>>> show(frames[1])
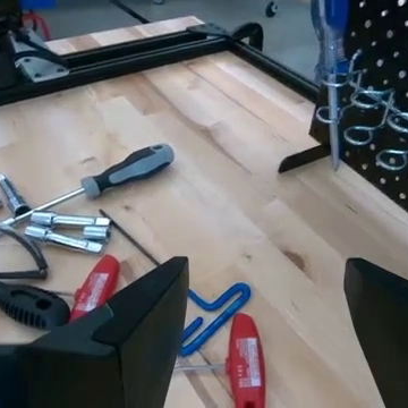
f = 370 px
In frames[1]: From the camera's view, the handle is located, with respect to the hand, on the left.
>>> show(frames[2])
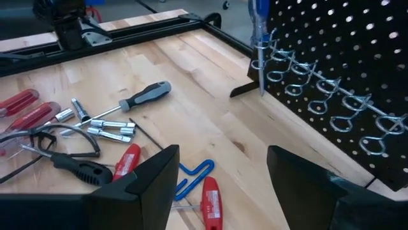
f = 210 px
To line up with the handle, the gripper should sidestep left.
